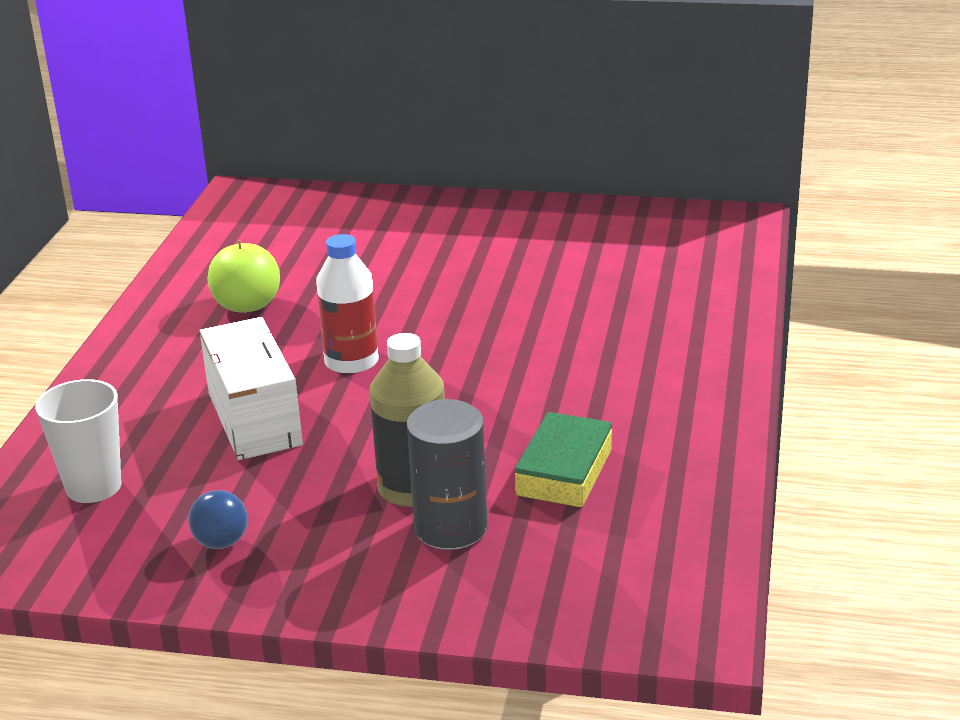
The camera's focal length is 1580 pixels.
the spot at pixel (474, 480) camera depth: 1.37 m
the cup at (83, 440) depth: 1.44 m
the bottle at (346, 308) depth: 1.63 m
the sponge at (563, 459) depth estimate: 1.46 m
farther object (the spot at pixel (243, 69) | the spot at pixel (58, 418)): The spot at pixel (243, 69)
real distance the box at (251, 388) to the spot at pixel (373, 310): 0.20 m
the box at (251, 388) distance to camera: 1.50 m
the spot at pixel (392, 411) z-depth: 1.41 m
